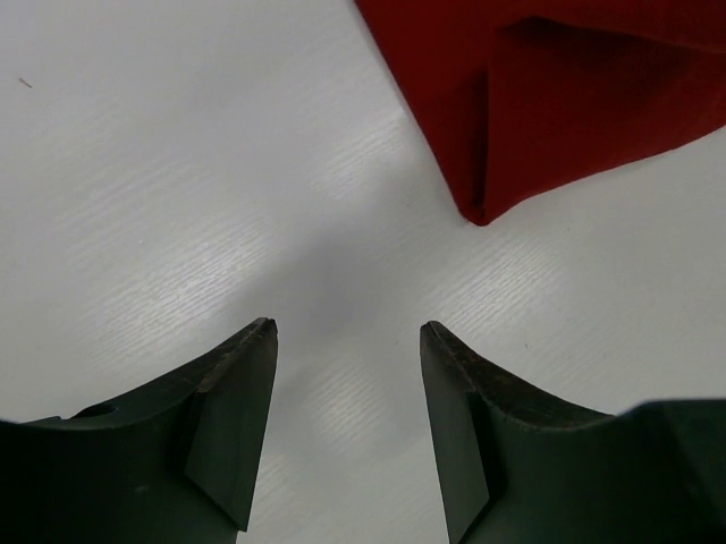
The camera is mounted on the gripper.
What distance is the spot at (539,501) from the camera at? Answer: Roughly 57 mm.
Not the pixel distance, the real one: how far is the spot at (184,419) from the spot at (435,415)? Answer: Roughly 71 mm.
Say the depth of the spot at (429,64). Answer: Roughly 250 mm.
Could you estimate how far the spot at (435,415) is from the camera? Answer: Roughly 124 mm.
Distance between the spot at (539,501) and the spot at (355,39) please Answer: Roughly 249 mm.
